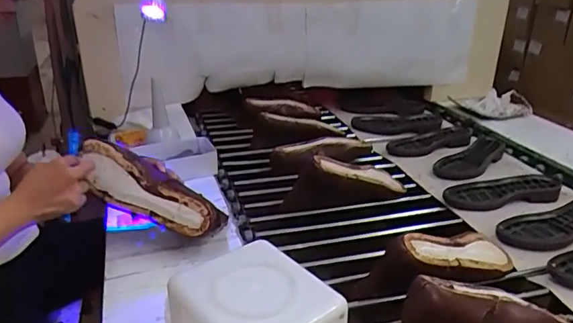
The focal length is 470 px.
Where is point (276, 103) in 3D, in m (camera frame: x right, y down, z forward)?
(-0.036, -0.202, 1.634)

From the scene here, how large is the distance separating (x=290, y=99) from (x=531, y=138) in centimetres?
79.2

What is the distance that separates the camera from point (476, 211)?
1.03 metres

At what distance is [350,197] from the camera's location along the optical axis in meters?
1.04

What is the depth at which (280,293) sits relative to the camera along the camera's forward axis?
0.47 metres

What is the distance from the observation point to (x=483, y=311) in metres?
0.62

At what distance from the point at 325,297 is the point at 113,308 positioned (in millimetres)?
368

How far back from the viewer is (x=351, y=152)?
4.181 ft

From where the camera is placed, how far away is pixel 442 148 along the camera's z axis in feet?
4.53

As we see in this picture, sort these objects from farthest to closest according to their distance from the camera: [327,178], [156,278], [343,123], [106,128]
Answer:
[343,123] → [106,128] → [327,178] → [156,278]

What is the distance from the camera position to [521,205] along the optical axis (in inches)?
41.65

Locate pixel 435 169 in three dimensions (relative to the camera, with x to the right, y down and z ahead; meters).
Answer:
(0.390, 0.021, 1.235)

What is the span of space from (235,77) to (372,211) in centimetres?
71.1

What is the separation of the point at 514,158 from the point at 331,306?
1.07m

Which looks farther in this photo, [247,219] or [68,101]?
[68,101]

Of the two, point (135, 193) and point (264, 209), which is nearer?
point (135, 193)

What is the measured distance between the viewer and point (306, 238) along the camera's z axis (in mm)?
941

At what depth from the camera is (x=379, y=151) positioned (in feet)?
4.64

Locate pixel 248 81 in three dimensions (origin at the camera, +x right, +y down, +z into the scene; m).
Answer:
(-0.124, -0.262, 1.548)

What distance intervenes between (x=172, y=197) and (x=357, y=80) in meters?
1.09

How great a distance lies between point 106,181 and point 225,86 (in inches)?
33.44

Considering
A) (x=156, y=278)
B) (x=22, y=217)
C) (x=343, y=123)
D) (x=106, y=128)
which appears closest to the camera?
(x=22, y=217)

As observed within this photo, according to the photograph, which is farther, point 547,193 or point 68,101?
point 68,101
